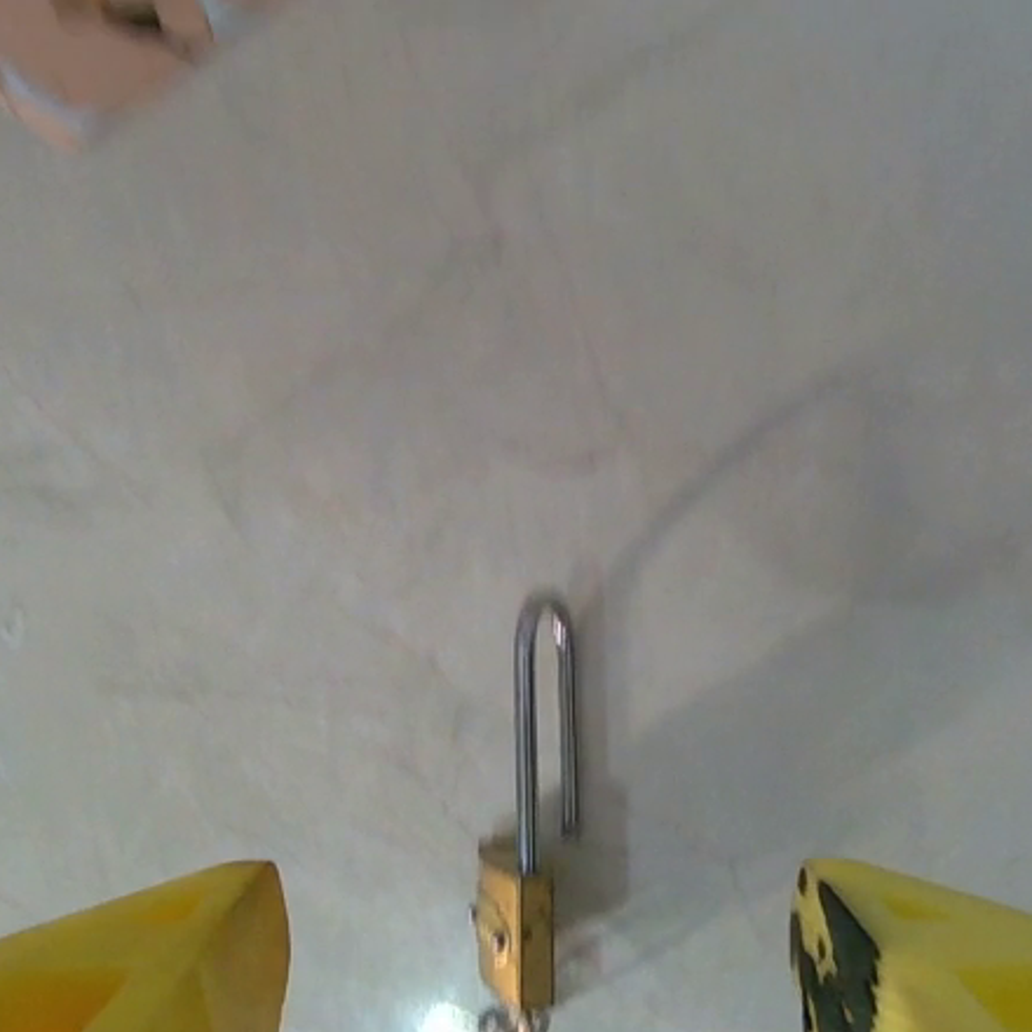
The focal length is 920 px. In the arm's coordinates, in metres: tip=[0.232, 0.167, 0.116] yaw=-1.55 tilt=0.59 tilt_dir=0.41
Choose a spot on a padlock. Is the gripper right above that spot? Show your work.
Padlock: pixel (521, 922)
Where the gripper would land: (659, 768)
Gap right in the image ≈ -0.025 m
Gap up in the image ≈ -0.026 m
Image right, in the arm's axes = (cos(yaw), sin(yaw)) = (cos(-1.55), sin(-1.55)) = (0.021, -1.000)
Image up, in the arm's axes = (-sin(yaw), cos(yaw)) = (1.000, 0.021)
Move = gap right × image right + gap up × image up = -0.025 × (0.021, -1.000) + (-0.026) × (1.000, 0.021) = (-0.027, 0.024) m
New position = tip + move = (0.232, 0.167) + (-0.027, 0.024) = (0.205, 0.191) m
Length of the move = √((-0.027)² + 0.024²) = 0.036 m
Lined up (within 0.02 m)? 0.036 ≥ 0.02, so no
